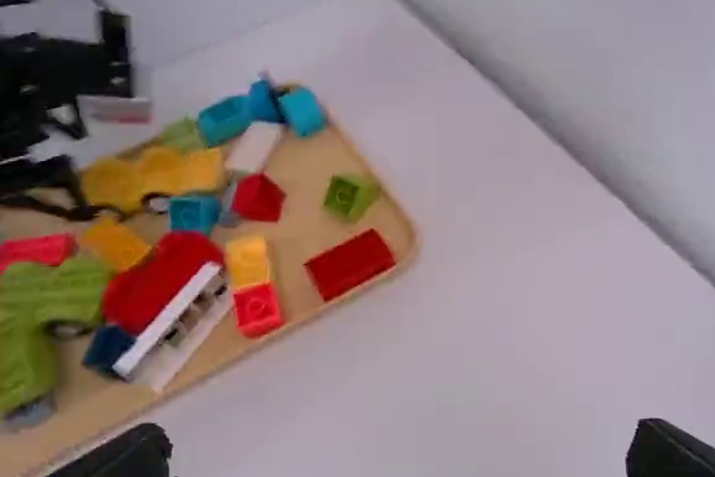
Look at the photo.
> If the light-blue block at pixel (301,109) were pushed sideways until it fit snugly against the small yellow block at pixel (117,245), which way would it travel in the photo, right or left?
left
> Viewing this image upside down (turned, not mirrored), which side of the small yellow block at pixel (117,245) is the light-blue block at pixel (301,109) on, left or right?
left
